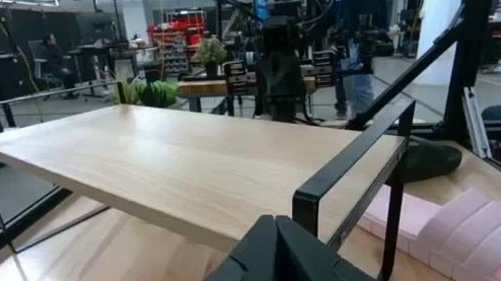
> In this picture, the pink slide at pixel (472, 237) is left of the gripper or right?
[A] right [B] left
A
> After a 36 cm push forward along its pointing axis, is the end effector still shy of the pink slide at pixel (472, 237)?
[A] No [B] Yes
A
